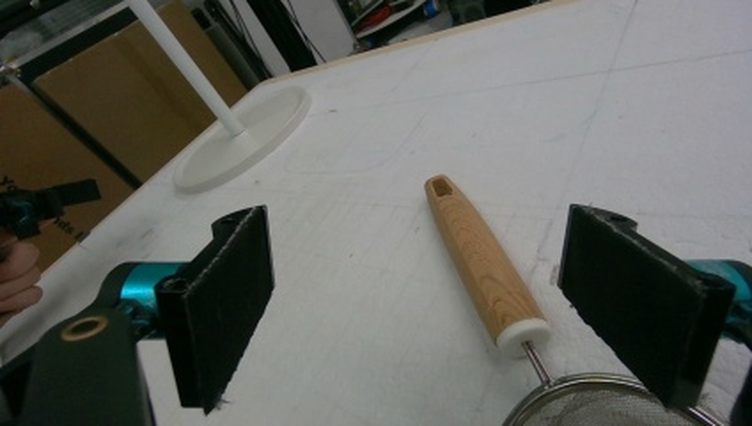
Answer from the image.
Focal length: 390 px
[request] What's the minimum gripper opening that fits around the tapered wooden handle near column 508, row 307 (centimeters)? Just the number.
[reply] 2.2
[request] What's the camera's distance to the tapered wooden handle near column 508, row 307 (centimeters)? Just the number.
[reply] 14.6
